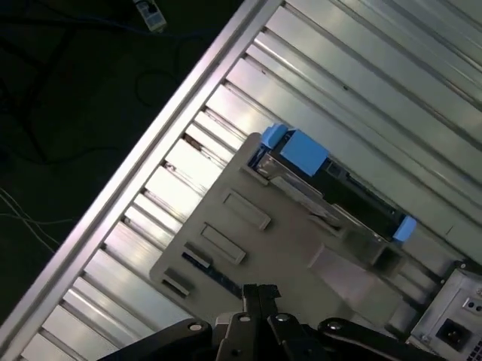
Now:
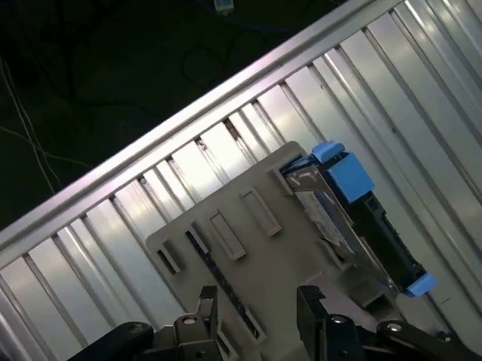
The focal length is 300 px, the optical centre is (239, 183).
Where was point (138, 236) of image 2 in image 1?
[141, 273]
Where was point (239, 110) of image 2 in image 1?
[193, 121]
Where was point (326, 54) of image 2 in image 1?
[256, 39]
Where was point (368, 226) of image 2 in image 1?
[337, 192]
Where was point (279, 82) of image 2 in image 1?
[221, 81]
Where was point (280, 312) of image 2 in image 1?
[299, 297]
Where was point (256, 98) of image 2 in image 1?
[205, 104]
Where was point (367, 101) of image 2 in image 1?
[310, 70]
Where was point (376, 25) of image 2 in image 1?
out of view
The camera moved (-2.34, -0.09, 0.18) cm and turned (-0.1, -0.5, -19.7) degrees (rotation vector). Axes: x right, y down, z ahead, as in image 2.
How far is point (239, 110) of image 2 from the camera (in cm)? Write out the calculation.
Same point in image 1: (193, 121)
Lens distortion: small
Without the rotation = (193, 121) rotated by (0.1, 0.5, 19.7) degrees = (219, 109)
Parallax in x = 219 − 239 = -20 px
Pixels from centre = 219 − 239 = -20 px
Depth = (focal length × move right − pixels from centre × move ahead) / parallax = (300 × (-2.34) − (-20) × 0.18) / (-20) = (-702 − (-3.6)) / (-20) = -698.4 / (-20) = 34.9 cm
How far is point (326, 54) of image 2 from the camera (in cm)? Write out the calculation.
Same point in image 1: (256, 39)
Lens distortion: small
Without the rotation = (256, 39) rotated by (0.1, 0.5, 19.7) degrees = (306, 53)
Parallax in x = 306 − 326 = -20 px
Pixels from centre = 306 − 239 = 67 px
Depth = (focal length × move right − pixels from centre × move ahead) / parallax = (300 × (-2.34) − 67 × 0.18) / (-20) = (-702 − 12.06) / (-20) = -714.06 / (-20) = 35.7 cm
